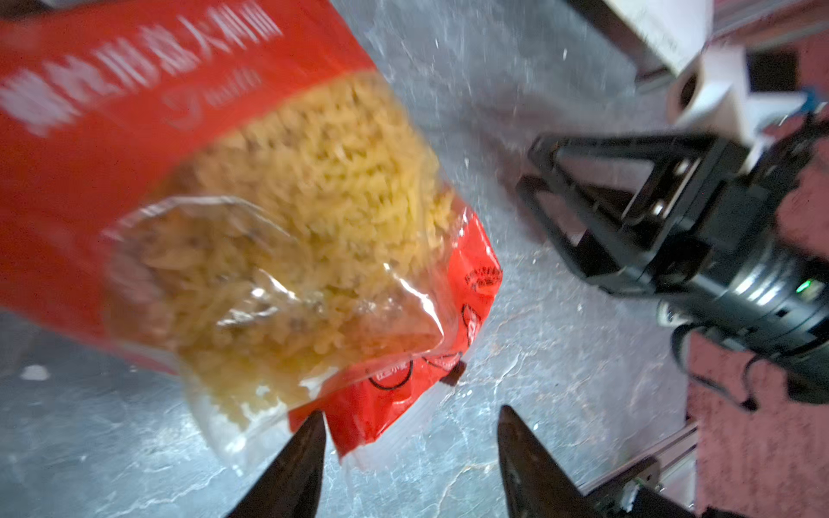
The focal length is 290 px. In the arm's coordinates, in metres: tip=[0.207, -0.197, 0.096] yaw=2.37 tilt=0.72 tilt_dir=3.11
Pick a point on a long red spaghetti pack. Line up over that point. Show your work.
Long red spaghetti pack: pixel (237, 231)
Spot straight below the gripper: (324, 351)
Offset right in the picture ≈ -0.045 m
Offset up in the picture ≈ 0.059 m
Picture right, in the arm's axes = (cos(yaw), sin(yaw)) = (cos(2.37), sin(2.37)) = (-0.717, 0.697)
Picture up, in the arm's axes = (-sin(yaw), cos(yaw)) = (-0.697, -0.717)
Move = offset right × picture right + offset up × picture up = -0.045 × (-0.717, 0.697) + 0.059 × (-0.697, -0.717) = (-0.009, -0.074) m
Goal = tip + move = (0.207, -0.197) + (-0.009, -0.074) = (0.198, -0.271) m
Length of the move = √((-0.009)² + (-0.074)²) = 0.075 m
Lined up already (within 0.02 m)? 0.075 ≥ 0.02, so no
